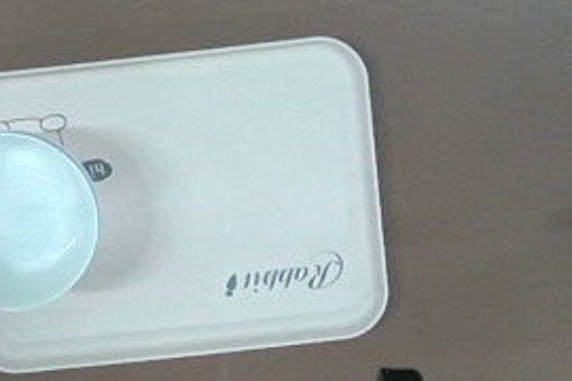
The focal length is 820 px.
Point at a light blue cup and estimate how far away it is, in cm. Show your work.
Position in the image: (5, 204)
Endpoints: (8, 134), (8, 310)
Span in the image = 310 - 134 = 176 px
Physical span ≈ 11.8 cm
Depth = focal length · physical span / span in the image = 820 · 11.8 / 176 = 55.0 cm
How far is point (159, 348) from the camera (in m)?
0.601
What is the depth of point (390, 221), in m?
0.593
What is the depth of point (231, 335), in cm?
59.9
